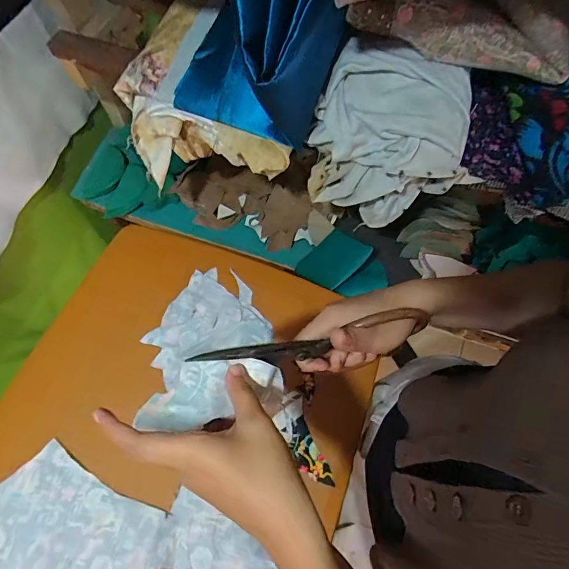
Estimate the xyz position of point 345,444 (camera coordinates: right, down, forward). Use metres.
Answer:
(0.081, 0.214, 0.534)

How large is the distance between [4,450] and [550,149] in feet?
3.307

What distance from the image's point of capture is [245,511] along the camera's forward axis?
243 millimetres

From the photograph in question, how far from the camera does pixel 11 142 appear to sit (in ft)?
2.299

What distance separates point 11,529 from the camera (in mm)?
503

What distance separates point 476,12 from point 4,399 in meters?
1.043

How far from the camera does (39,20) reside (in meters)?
0.680

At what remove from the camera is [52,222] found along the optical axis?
0.876 metres

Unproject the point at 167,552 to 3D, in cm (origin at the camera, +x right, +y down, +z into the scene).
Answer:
(-14.0, 32.0, 47.9)

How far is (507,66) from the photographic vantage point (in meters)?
0.452

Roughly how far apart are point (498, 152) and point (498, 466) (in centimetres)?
39.8

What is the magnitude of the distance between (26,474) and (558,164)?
2.467 feet

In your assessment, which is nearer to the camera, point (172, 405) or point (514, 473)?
point (514, 473)

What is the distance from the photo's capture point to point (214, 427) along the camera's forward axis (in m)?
0.285

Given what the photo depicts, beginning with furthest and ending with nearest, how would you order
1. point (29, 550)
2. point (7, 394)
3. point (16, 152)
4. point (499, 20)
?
1. point (7, 394)
2. point (16, 152)
3. point (29, 550)
4. point (499, 20)

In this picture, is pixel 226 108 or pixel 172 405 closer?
pixel 172 405

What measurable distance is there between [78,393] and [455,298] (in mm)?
798

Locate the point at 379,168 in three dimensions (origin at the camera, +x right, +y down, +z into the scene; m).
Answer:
(0.117, -0.144, 0.496)

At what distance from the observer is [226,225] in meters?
0.780

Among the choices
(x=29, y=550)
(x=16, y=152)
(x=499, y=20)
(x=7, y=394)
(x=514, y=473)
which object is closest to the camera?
(x=514, y=473)

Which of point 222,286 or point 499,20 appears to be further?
point 222,286

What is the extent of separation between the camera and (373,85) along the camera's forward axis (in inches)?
18.62

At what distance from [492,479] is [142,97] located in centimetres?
57.9
